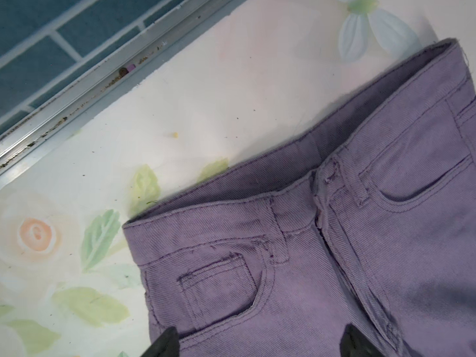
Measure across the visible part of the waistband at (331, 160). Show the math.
Physical size ~ 30.0 cm
Edge pixels: (175, 251), (470, 80)
Apparent size = sqrt((470 - 175)**2 + (251 - 80)**2) = 341 px
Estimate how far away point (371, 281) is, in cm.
21.3
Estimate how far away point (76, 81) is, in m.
0.209
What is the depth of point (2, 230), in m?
0.163
